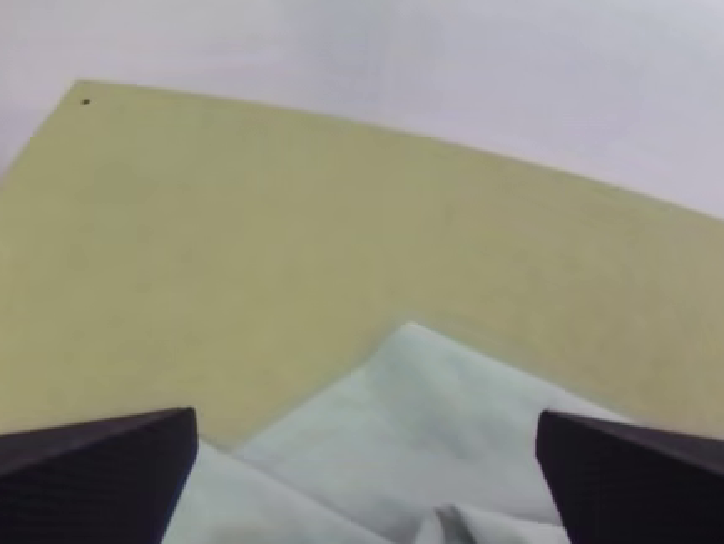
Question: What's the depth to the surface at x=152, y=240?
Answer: Along the camera's viewing axis, the surface at x=152, y=240 is 0.331 meters out.

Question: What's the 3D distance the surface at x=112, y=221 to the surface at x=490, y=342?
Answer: The surface at x=490, y=342 lies at a distance from the surface at x=112, y=221 of about 0.238 meters.

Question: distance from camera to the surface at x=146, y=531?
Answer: Relative to the camera, the surface at x=146, y=531 sits at a depth of 0.083 meters.

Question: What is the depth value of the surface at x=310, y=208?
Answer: The surface at x=310, y=208 sits 0.356 meters from the camera.

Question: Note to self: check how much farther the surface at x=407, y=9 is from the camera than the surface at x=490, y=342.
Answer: How much farther the surface at x=407, y=9 is than the surface at x=490, y=342 from the camera: 0.133 meters.

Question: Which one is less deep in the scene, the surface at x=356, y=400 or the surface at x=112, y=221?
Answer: Of the surface at x=356, y=400 and the surface at x=112, y=221, the one in front from the camera's view is the surface at x=356, y=400.

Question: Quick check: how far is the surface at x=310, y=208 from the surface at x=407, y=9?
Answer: As the crow flies, the surface at x=310, y=208 to the surface at x=407, y=9 is 0.214 meters.

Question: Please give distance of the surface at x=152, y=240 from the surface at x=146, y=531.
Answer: The real-world distance between the surface at x=152, y=240 and the surface at x=146, y=531 is approximately 0.271 meters.

